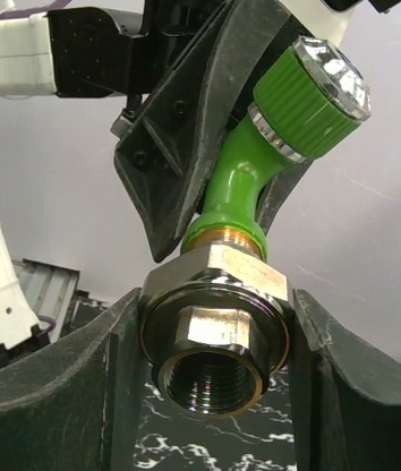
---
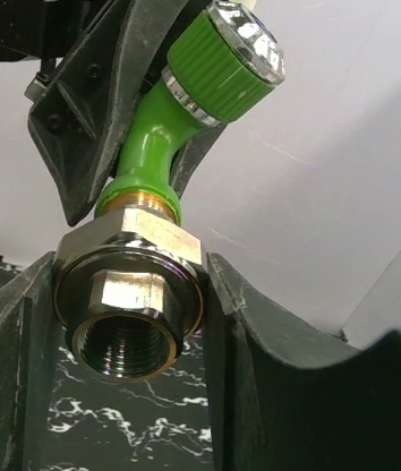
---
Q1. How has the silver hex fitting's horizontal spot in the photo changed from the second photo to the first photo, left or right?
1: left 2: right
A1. 2

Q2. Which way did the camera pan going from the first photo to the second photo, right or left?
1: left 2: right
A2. 2

